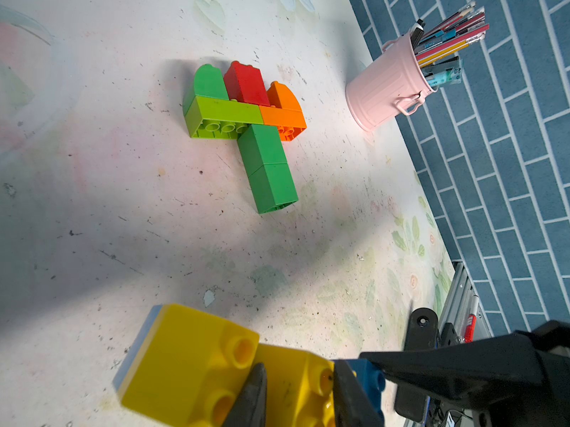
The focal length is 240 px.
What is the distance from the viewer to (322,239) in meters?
0.304

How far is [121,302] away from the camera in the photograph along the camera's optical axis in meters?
0.171

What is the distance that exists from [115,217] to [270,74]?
0.242 m

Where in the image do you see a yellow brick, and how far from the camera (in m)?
[295,388], 0.077 m

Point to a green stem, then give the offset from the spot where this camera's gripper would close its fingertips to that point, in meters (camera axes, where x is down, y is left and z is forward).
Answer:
(268, 165), offset (-0.099, 0.022, 0.148)

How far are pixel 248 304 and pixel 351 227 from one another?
0.621ft

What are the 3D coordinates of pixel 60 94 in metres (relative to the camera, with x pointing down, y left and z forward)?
(-0.077, 0.156, 0.183)

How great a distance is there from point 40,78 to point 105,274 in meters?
0.132

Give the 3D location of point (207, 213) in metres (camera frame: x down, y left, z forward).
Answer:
(0.001, 0.069, 0.223)

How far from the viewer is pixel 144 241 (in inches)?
7.42

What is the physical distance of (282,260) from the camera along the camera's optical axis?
0.851 feet

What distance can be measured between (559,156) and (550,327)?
1.764 ft

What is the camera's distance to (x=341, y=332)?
284 millimetres

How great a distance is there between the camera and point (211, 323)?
0.079 meters

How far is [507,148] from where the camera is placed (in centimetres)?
48.7

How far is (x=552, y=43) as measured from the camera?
40.7cm

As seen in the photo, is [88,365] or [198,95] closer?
[88,365]

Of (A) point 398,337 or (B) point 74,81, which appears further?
(A) point 398,337

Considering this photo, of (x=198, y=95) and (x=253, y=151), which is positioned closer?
(x=198, y=95)
